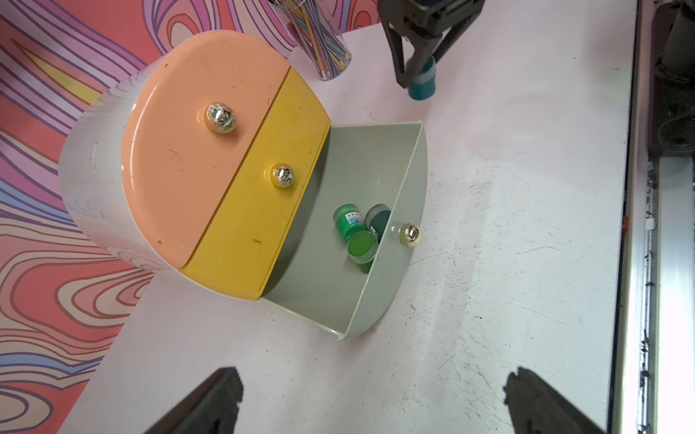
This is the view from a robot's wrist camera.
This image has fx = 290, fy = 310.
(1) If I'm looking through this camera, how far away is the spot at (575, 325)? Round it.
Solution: It's roughly 22 cm from the lens.
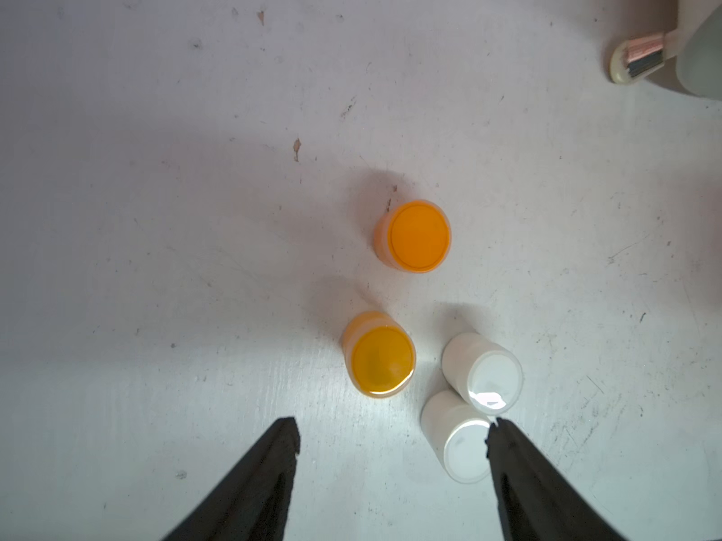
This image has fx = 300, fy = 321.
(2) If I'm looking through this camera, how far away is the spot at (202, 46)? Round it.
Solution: It's roughly 16 cm from the lens.
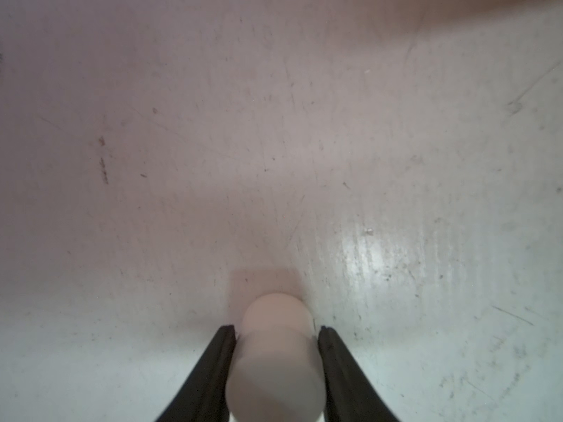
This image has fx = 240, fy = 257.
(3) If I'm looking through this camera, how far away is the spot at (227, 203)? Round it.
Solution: It's roughly 10 cm from the lens.
